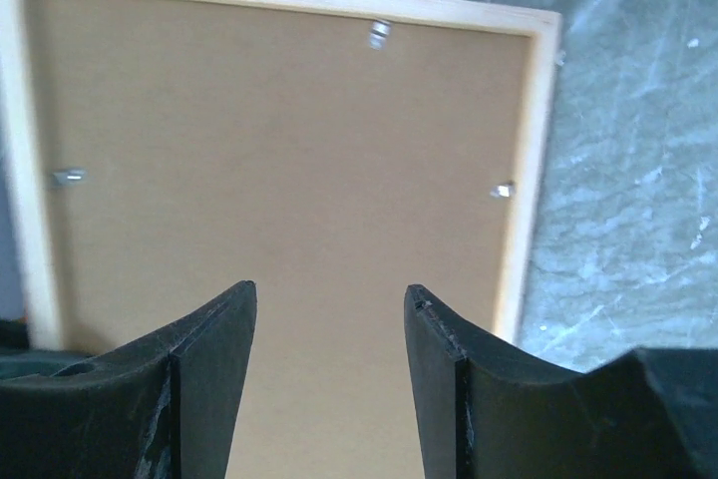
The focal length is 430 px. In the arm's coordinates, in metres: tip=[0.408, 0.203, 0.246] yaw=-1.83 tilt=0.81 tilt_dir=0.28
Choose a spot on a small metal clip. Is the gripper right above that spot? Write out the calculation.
Small metal clip: at (381, 25)
Going straight down, the gripper lands at: (469, 215)
Offset right in the picture ≈ -0.053 m
Offset up in the picture ≈ 0.129 m
Picture right, in the arm's axes = (cos(yaw), sin(yaw)) = (cos(-1.83), sin(-1.83)) = (-0.256, -0.967)
Picture up, in the arm's axes = (-sin(yaw), cos(yaw)) = (0.967, -0.256)
Move = offset right × picture right + offset up × picture up = -0.053 × (-0.256, -0.967) + 0.129 × (0.967, -0.256) = (0.138, 0.018) m
New position = tip + move = (0.408, 0.203) + (0.138, 0.018) = (0.546, 0.221) m
Length of the move = √(0.138² + 0.018²) = 0.139 m
Lined up (within 0.02 m)? 0.139 ≥ 0.02, so no
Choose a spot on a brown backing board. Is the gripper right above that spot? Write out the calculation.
Brown backing board: at (296, 155)
Going straight down, the gripper lands at: (469, 215)
Offset right in the picture ≈ -0.099 m
Offset up in the picture ≈ 0.045 m
Picture right, in the arm's axes = (cos(yaw), sin(yaw)) = (cos(-1.83), sin(-1.83)) = (-0.256, -0.967)
Picture up, in the arm's axes = (-sin(yaw), cos(yaw)) = (0.967, -0.256)
Move = offset right × picture right + offset up × picture up = -0.099 × (-0.256, -0.967) + 0.045 × (0.967, -0.256) = (0.069, 0.084) m
New position = tip + move = (0.408, 0.203) + (0.069, 0.084) = (0.477, 0.287) m
Length of the move = √(0.069² + 0.084²) = 0.109 m
Lined up (within 0.02 m)? 0.109 ≥ 0.02, so no
